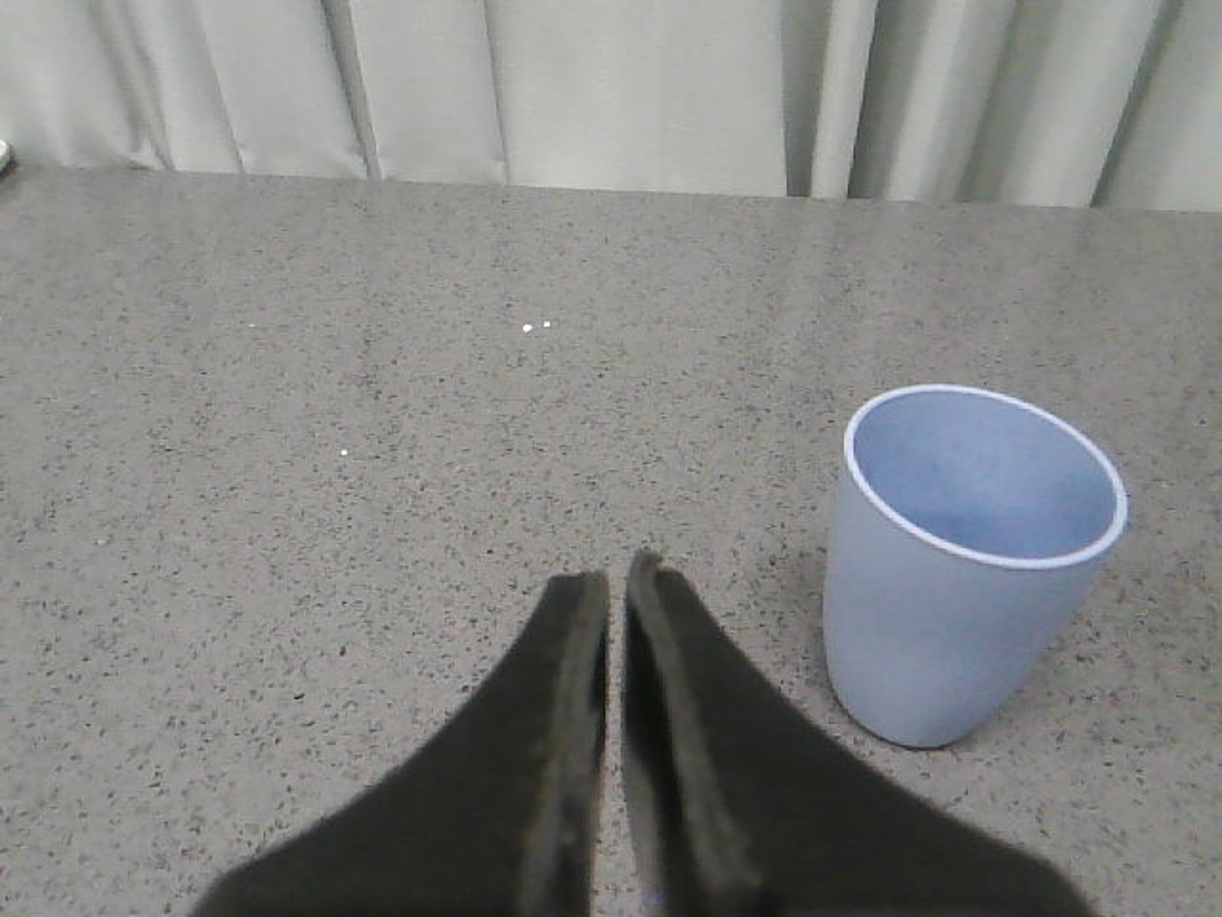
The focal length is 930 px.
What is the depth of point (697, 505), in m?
0.408
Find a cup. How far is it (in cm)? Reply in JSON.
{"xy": [982, 514], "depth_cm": 32.2}
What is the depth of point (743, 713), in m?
0.082
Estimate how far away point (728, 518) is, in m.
0.402
